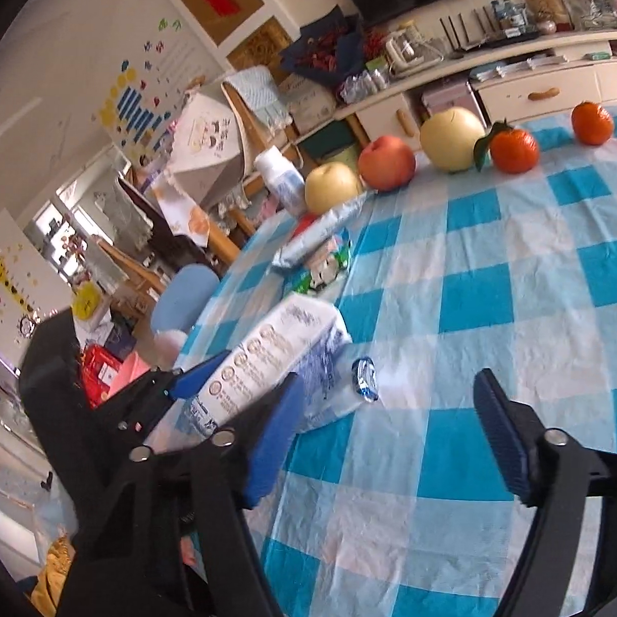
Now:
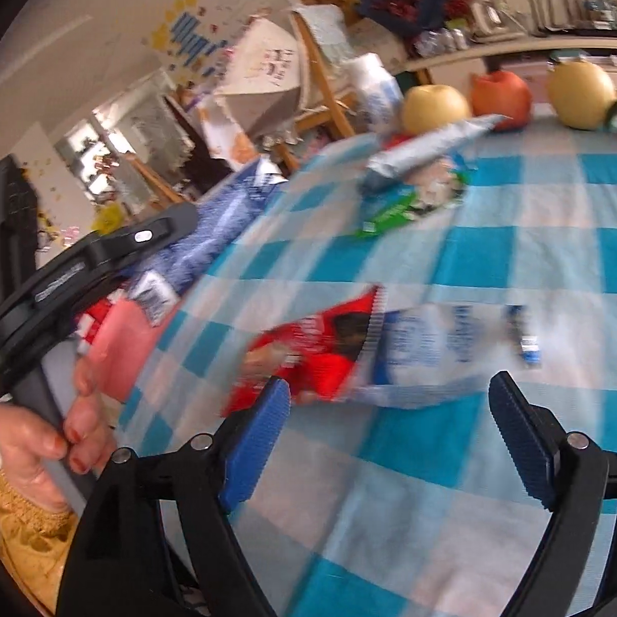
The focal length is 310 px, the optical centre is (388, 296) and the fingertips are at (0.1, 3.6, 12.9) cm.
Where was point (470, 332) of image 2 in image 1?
[332, 380]
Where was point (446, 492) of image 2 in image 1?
[333, 486]
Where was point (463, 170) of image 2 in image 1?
[344, 248]
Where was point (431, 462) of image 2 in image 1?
[324, 468]
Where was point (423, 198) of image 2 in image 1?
[316, 278]
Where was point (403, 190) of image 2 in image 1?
[303, 273]
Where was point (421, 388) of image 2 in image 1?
[305, 418]
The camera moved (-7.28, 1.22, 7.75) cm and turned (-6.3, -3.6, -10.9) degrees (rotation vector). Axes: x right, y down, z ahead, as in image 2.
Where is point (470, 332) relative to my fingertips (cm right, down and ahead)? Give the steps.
Same point in image 1: (332, 380)
Lens distortion: small
Corrected for the turn = (332, 380) rotated by (6.3, 3.6, 10.9) degrees = (342, 334)
Disparity in x = 342 − 470 = -128 px
Pixels from centre = 342 − 388 = -46 px
Depth = (focal length × move right − pixels from centre × move ahead) ÷ disparity = (310 × (-7.28) − (-46) × 7.75) ÷ (-128) = (-2256.8 − (-356.5)) ÷ (-128) = -1900.3 ÷ (-128) = 14.8 cm
Right of the camera = (x − centre x) × depth ÷ focal length = (470 − 388) × 14.8 ÷ 310 = 3.9 cm
Down from the camera = (y − centre y) × depth ÷ focal length = (332 − 296) × 14.8 ÷ 310 = 1.7 cm
Offset = (right, down, depth) − fingertips = (3.9, 1.7, 14.8) − (0.1, 3.6, 12.9) = (3.8, -1.9, 1.9) cm
Between the fingers? no
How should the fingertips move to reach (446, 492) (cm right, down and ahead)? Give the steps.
Same point in image 1: (333, 486)
Lens distortion: too large to triangulate
Estimated depth ≈ 11.5 cm
Right of the camera ≈ 2.6 cm
Down from the camera ≈ 8.6 cm
Offset = (right, down, depth) − fingertips = (2.6, 8.6, 11.5) − (0.1, 3.6, 12.9) = (2.5, 5.0, -1.4) cm
Between the fingers? no
